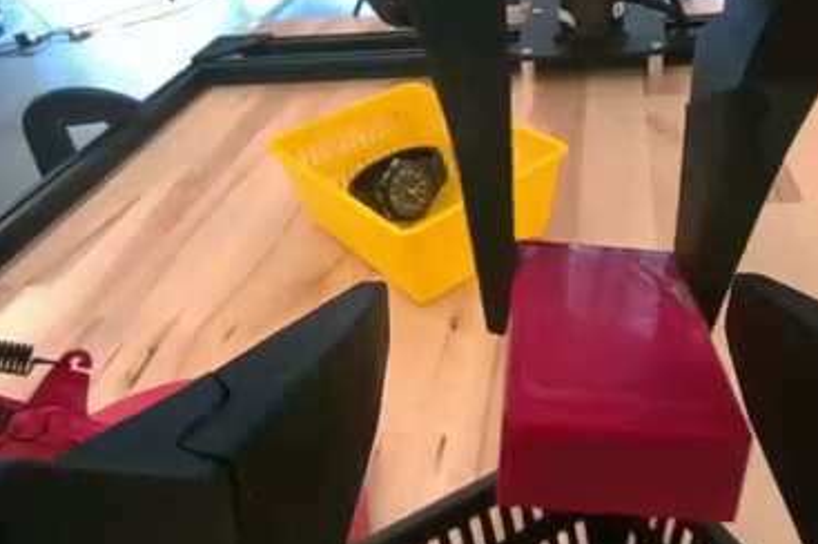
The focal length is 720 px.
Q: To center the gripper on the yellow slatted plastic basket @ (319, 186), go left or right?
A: left
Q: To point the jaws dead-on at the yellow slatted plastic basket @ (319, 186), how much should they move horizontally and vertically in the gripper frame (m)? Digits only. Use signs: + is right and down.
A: -0.112, 0.085
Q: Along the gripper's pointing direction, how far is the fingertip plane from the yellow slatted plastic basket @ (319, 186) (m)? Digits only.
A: 0.280
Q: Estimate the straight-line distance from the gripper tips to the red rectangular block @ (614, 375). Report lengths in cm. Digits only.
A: 1.2
